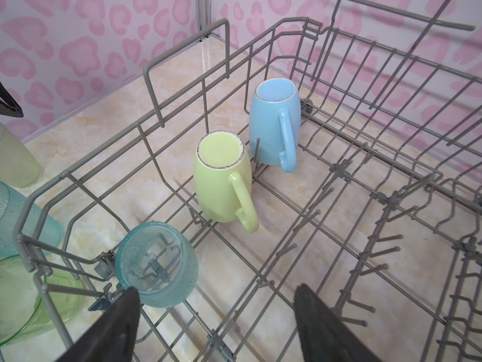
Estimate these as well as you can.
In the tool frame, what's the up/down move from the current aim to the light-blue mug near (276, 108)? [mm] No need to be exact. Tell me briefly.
Target offset 48 millimetres up.
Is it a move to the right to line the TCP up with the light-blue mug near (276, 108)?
yes
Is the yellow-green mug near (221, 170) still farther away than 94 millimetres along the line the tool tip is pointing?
yes
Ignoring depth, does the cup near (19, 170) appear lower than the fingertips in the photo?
No.
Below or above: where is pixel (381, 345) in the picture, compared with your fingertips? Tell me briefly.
Pixel (381, 345) appears below the fingertips in the picture.
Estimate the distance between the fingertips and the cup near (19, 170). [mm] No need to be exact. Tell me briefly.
Around 427 millimetres to the cup near (19, 170).
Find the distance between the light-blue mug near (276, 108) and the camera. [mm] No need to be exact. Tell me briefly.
It's roughly 271 millimetres from the lens.
